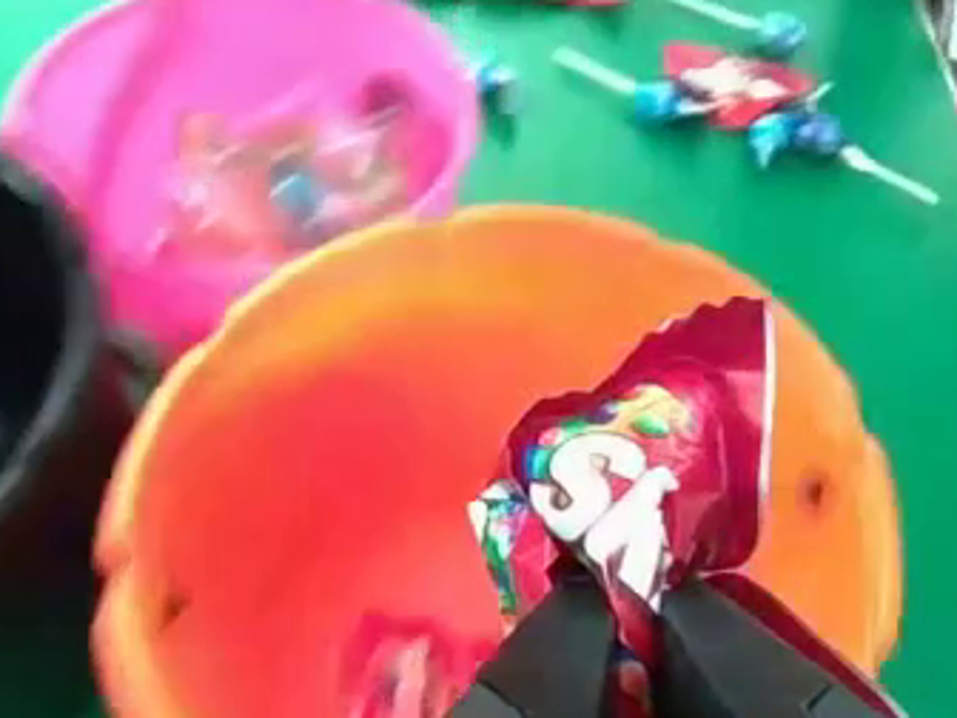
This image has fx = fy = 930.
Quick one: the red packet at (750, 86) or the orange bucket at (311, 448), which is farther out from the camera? Of the pair the orange bucket at (311, 448) and the red packet at (750, 86), the one farther out is the red packet.
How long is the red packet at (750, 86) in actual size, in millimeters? The longest visible dimension of the red packet at (750, 86) is 67 mm.
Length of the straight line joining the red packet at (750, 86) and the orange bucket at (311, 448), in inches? In the real scene, the red packet at (750, 86) and the orange bucket at (311, 448) are separated by 13.1 in, point to point.
